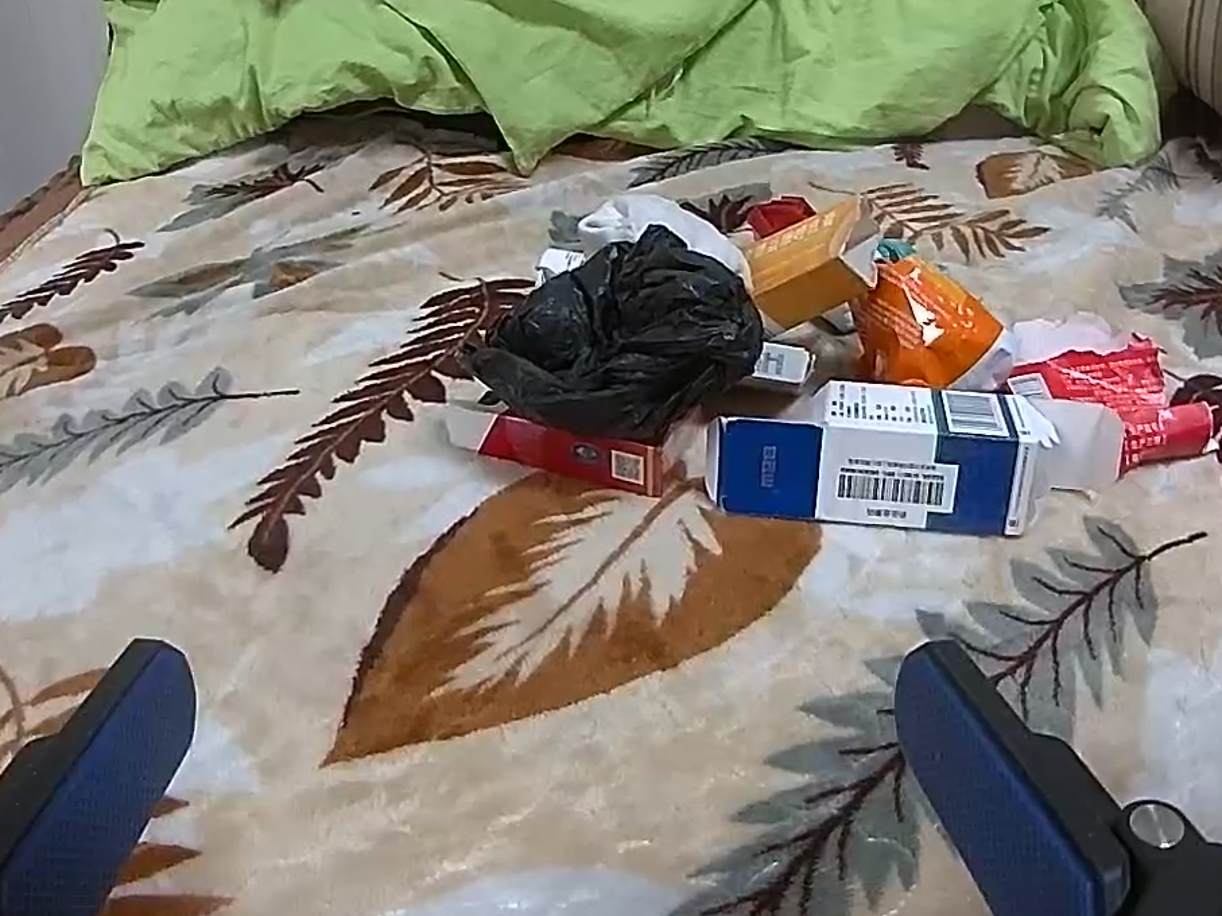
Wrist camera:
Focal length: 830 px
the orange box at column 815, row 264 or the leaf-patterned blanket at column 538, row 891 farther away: orange box
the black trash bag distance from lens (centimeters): 26.7
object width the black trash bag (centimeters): 8.3
